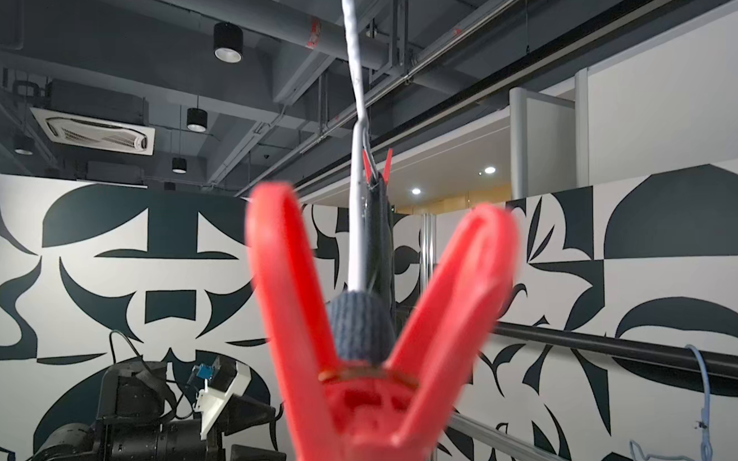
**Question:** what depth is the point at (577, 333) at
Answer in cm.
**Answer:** approximately 74.0 centimeters

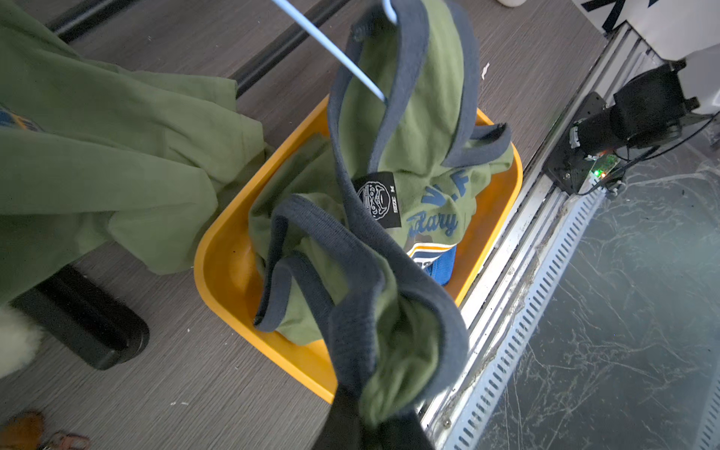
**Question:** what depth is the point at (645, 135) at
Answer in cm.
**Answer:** approximately 34.9 centimeters

